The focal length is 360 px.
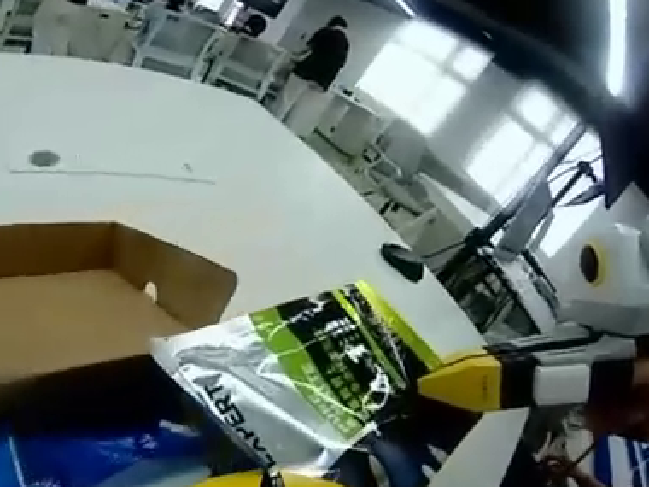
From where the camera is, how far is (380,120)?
14.486ft

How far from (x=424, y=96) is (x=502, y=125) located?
1120 millimetres

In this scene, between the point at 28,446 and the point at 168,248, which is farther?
the point at 168,248

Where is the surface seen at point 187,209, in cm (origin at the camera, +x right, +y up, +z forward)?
(-16.5, 4.5, 41.6)

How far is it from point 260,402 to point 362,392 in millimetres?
58

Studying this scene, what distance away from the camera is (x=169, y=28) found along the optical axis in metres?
1.94

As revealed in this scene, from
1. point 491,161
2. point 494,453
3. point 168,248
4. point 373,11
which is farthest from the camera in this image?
point 373,11

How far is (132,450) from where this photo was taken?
0.14m

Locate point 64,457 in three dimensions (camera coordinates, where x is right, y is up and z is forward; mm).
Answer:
(-118, -93, 110)

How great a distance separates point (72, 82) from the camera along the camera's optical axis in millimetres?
540

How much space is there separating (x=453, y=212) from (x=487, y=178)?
8.144 feet

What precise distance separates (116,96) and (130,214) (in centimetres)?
40.8

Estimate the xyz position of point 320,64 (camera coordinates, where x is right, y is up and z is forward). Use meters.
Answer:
(0.011, 1.655, 3.016)

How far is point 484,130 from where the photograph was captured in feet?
13.34

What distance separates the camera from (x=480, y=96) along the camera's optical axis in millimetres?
4066

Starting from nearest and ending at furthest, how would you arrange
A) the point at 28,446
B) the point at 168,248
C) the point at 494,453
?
the point at 28,446, the point at 168,248, the point at 494,453

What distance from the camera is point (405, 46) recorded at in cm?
459.6

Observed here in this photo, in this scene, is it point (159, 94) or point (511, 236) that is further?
point (511, 236)

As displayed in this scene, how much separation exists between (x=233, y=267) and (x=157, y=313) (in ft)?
0.61

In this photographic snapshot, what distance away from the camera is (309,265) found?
0.48 m

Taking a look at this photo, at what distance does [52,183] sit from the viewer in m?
0.31

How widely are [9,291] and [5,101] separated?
44.9cm
